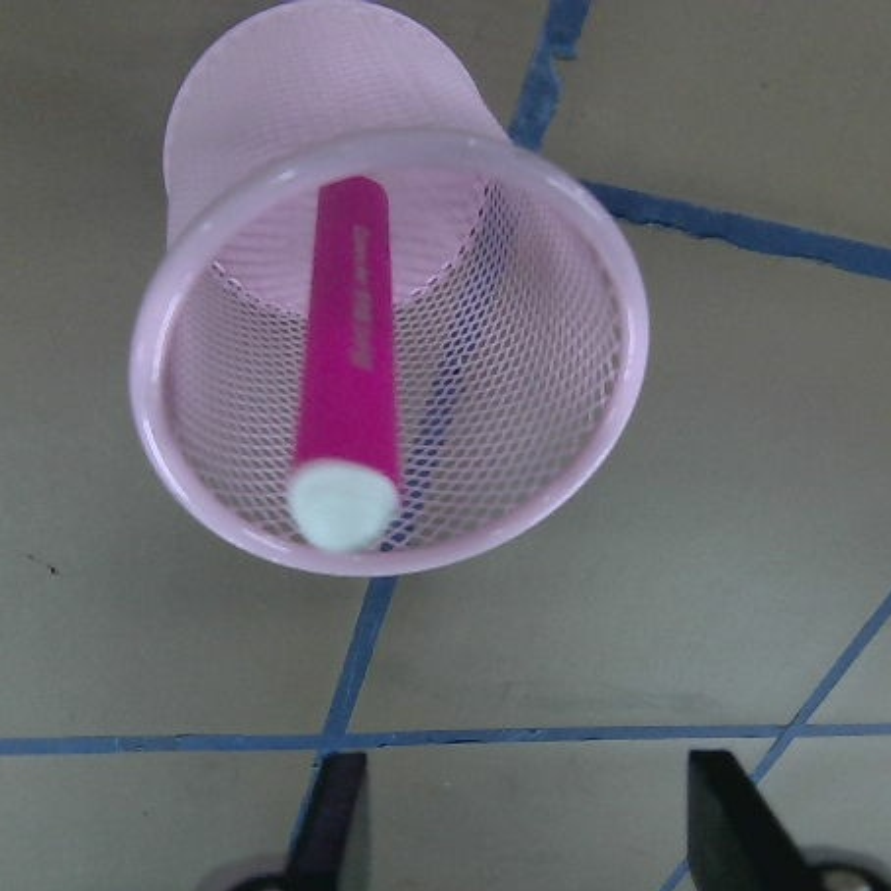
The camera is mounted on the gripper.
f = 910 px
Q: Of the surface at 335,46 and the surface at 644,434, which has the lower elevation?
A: The surface at 644,434
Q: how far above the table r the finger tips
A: 0.147 metres
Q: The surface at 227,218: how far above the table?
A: 0.094 metres
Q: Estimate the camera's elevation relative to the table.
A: 0.228 metres
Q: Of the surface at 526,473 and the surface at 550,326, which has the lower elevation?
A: The surface at 550,326
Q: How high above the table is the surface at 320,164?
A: 0.094 metres
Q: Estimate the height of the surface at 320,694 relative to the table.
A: 0.000 metres
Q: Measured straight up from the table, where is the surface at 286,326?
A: 0.017 metres
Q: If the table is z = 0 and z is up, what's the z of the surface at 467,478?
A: 0.080 metres
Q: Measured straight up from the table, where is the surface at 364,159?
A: 0.094 metres
